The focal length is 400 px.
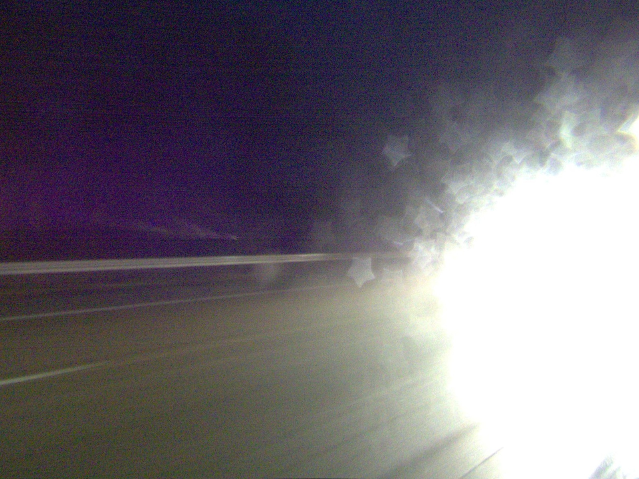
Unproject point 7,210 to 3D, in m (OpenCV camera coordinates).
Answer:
(-12.09, -1.09, 15.27)

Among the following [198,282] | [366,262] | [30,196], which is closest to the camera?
[198,282]

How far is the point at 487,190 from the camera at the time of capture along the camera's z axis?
2956 millimetres

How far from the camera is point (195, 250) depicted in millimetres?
19415

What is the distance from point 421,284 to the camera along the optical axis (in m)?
12.4

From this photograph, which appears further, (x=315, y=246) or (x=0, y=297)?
(x=315, y=246)

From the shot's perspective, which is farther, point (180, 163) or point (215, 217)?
point (215, 217)

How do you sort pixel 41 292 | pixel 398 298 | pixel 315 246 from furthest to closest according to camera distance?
pixel 315 246, pixel 41 292, pixel 398 298

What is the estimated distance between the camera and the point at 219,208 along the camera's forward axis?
2353 cm

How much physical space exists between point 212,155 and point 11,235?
9493mm

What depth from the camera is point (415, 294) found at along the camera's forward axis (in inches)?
395

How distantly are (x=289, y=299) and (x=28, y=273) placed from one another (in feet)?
23.0

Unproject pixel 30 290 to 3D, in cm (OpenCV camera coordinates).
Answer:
(-753, 128, 1030)

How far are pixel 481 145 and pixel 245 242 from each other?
2042 cm

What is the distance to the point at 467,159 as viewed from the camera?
2.66m

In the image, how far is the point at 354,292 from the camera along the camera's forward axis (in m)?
10.7

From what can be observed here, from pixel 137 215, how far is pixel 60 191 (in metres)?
3.10

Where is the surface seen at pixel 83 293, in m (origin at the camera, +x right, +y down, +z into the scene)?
(-6.59, 1.47, 11.06)

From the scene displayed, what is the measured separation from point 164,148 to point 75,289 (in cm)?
2124

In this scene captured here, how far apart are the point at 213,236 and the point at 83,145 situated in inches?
342

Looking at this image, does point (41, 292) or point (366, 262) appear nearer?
point (41, 292)

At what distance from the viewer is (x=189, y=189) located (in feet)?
67.5

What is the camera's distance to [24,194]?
14923 millimetres
